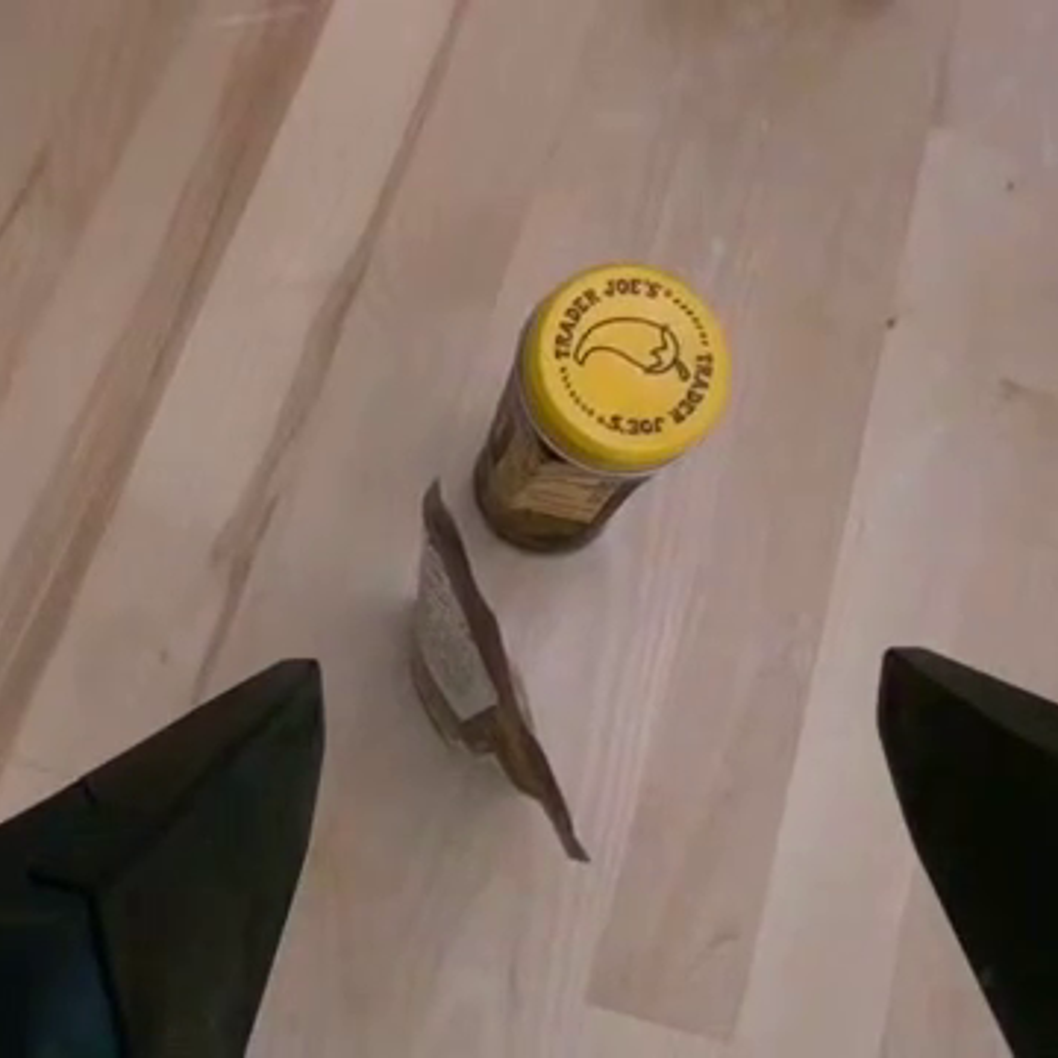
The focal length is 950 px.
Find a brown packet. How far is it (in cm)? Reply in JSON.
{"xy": [459, 618], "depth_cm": 20.4}
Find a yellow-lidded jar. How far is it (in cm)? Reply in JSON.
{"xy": [609, 409], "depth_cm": 21.6}
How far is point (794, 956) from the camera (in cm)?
29.8
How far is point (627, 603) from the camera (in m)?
0.317
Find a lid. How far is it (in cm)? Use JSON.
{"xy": [624, 342], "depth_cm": 22.0}
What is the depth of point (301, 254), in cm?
33.0
